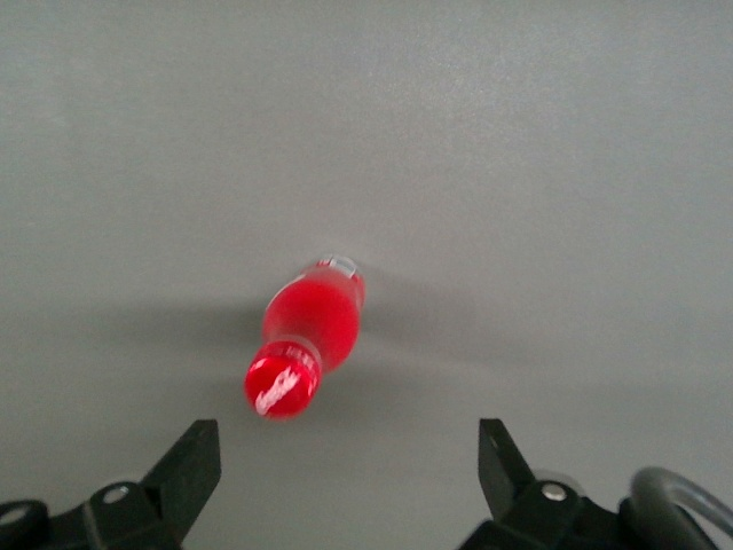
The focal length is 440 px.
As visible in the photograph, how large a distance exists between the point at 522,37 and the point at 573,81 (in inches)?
1.86

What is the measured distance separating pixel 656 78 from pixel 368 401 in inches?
12.44

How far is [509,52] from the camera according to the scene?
0.304 meters

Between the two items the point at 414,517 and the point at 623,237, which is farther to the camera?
the point at 414,517

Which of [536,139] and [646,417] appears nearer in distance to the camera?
[536,139]

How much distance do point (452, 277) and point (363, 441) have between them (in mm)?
149

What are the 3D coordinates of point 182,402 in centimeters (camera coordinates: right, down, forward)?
(-14.9, 10.0, 34.5)

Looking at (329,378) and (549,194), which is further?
(329,378)

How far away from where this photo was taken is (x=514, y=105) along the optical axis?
31.1 centimetres

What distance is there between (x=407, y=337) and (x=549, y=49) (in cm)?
22.9

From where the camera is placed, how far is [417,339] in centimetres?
33.9

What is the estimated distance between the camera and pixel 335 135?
1.028ft

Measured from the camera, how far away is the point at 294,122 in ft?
1.021

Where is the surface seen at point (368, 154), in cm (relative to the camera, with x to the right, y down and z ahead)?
(-0.2, -8.7, 31.6)

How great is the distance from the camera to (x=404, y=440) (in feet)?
1.158

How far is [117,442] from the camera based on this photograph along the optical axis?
0.350 m

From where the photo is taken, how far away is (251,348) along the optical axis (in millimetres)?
338
